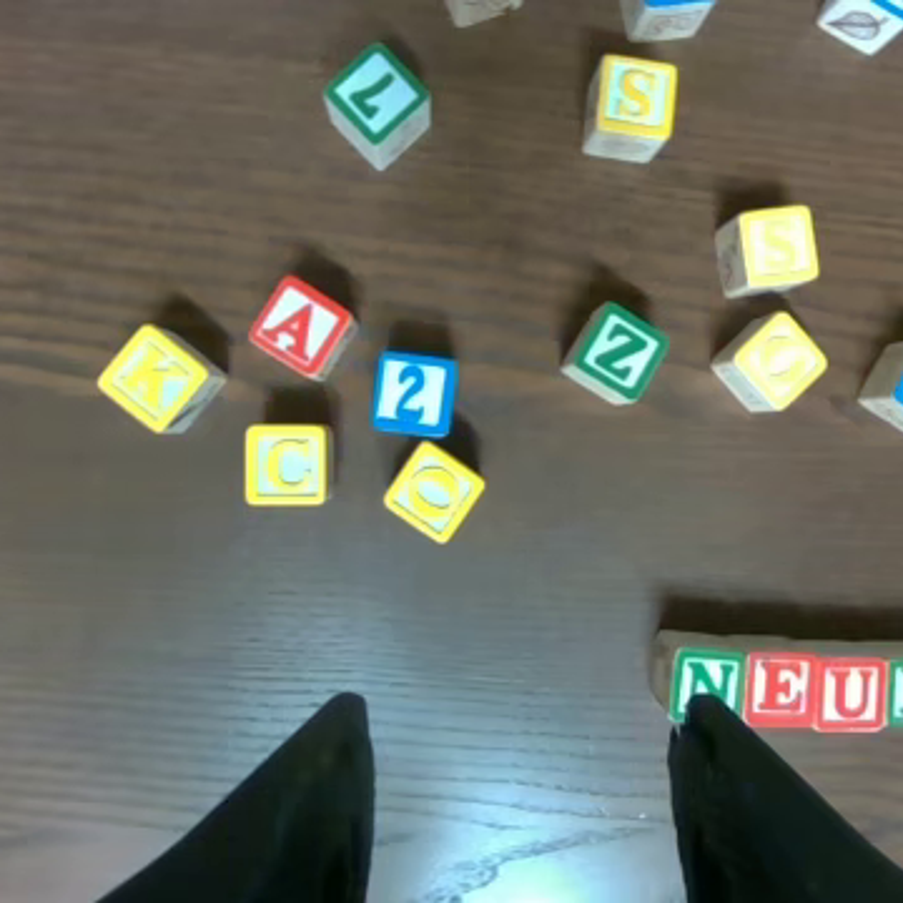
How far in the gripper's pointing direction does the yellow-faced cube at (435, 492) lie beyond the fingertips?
8.0 in
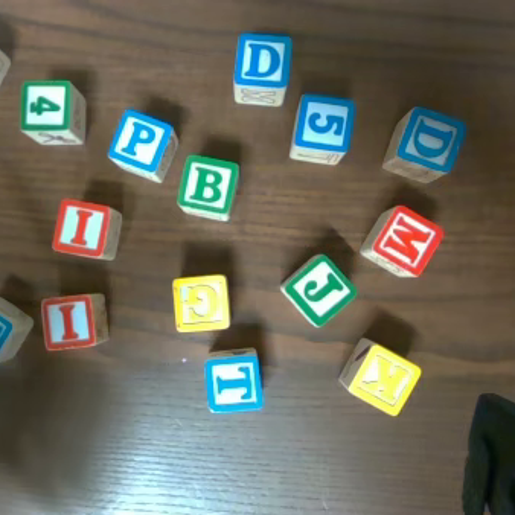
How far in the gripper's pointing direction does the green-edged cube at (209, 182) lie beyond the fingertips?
8.0 in
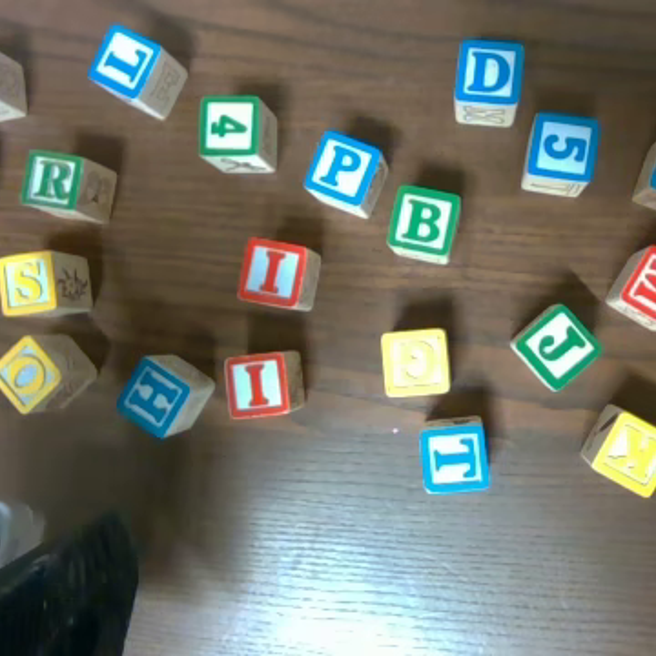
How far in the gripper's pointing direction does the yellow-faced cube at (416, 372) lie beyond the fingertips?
6.8 in
